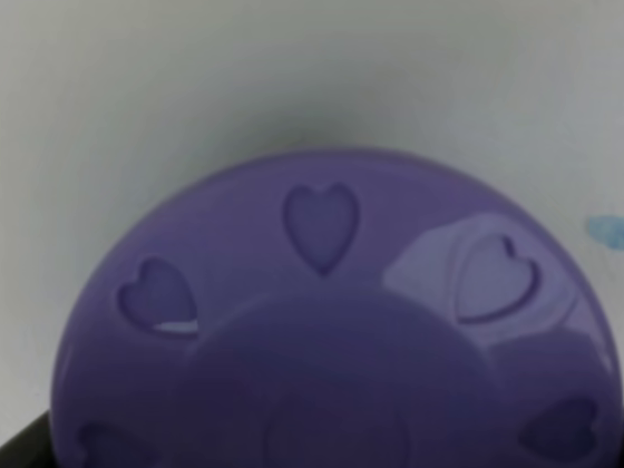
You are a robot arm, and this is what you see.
Q: Is the camera closer to point (265, 132) than to point (296, 282)? Return JSON.
A: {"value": false}
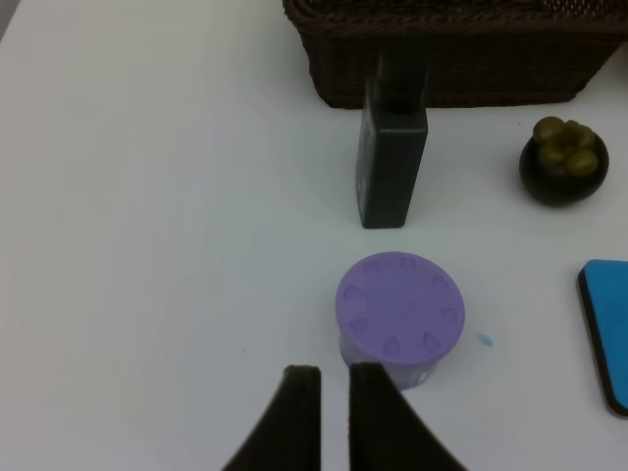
Q: Is the camera closer to point (544, 115) than to point (196, 262)? Return JSON.
A: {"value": false}
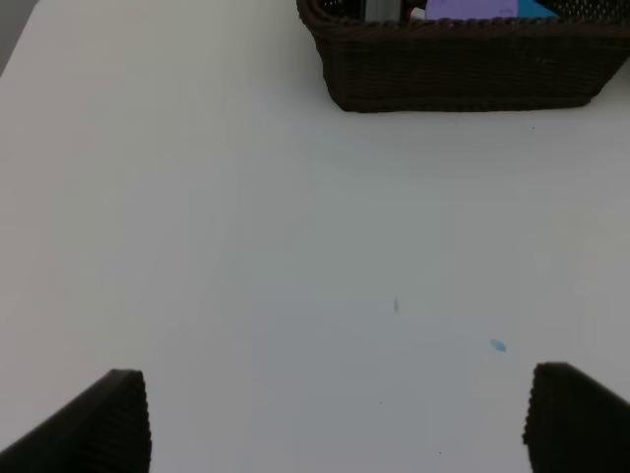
Q: Is the camera closer to point (215, 274) than to point (45, 69)? Return JSON.
A: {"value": true}
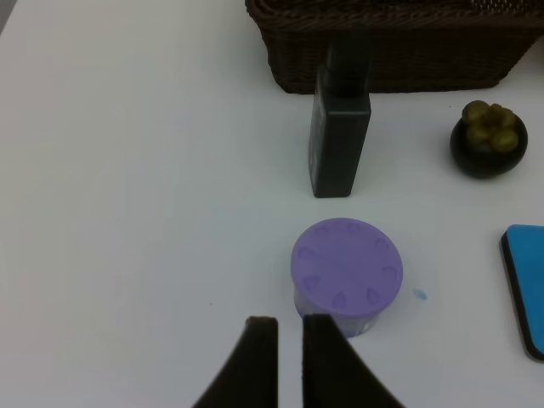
Q: Is the camera closer to point (391, 82) than to point (21, 195)? Return JSON.
A: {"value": false}
